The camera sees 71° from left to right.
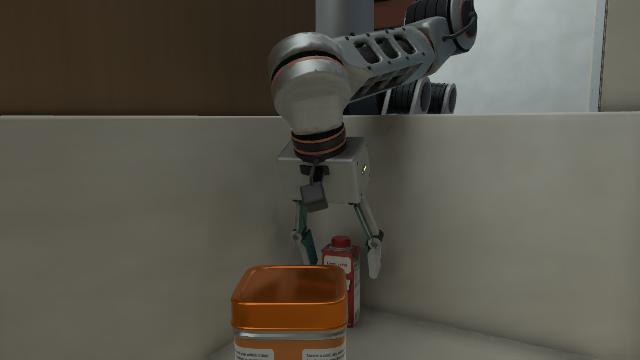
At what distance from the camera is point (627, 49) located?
0.50 metres

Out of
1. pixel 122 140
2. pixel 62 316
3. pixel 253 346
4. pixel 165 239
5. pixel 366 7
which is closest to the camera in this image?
pixel 253 346

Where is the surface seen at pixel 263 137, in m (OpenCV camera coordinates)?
(-0.076, -0.057, 0.607)

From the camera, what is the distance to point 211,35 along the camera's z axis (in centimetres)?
52.9

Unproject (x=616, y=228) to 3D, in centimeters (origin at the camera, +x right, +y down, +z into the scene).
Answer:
(33.1, 5.4, 50.1)

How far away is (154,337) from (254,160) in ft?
0.80

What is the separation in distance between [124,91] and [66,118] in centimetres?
7.1

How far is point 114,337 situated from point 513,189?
1.542ft

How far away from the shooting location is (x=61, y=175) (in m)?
0.37

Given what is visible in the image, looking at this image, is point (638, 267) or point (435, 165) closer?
point (638, 267)

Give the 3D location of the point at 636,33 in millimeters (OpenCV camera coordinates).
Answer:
(346, -160, 491)

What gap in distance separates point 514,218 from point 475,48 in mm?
4621

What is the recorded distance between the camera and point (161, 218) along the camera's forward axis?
46.6cm

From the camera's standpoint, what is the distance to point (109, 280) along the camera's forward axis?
16.47 inches

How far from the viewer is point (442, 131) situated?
58.5 centimetres

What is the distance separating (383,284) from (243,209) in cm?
23.5

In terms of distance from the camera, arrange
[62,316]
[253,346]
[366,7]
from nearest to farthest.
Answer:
[253,346] → [62,316] → [366,7]

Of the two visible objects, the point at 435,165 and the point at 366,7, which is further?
the point at 366,7

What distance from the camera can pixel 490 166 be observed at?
56.0 cm

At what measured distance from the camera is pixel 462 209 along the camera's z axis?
584 mm

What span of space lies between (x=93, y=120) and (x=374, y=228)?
339 mm

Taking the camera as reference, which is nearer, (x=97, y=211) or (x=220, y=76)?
(x=97, y=211)

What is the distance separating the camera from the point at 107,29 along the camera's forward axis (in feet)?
1.36
